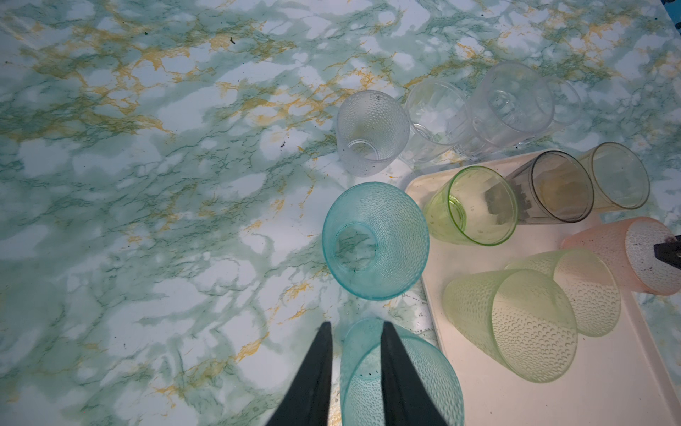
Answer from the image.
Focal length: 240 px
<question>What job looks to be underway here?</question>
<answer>Sorting or moving plastic cups</answer>
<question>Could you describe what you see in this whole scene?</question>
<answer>A marble-patterned surface with green, grey and golden veins holds a number of see-through cups in clear, teal, green, yellowish, brown and pinkish tints. Some of the cups are in or on a pale tray at the right, while others sit on the surface beside it. Dark gripper fingers reach in from the bottom edge, and another dark tip shows at the right edge.</answer>
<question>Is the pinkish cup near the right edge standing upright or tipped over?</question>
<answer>Tipped over on its side</answer>
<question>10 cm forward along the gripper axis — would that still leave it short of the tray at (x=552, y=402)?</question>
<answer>No.</answer>
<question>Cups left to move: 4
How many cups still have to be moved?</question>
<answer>4 cups</answer>
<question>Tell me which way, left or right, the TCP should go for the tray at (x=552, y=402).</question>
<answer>Right.</answer>
